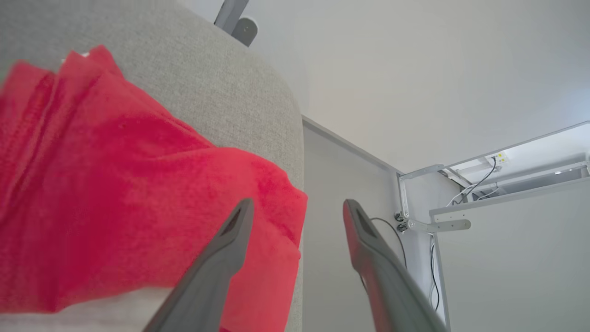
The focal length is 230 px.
camera-to-pixel 260,94 distance: 30.7 centimetres
farther of pixel 516,163 and pixel 355,74: Pixel 516,163
pixel 359,238 or pixel 407,162 nearer camera: Pixel 359,238
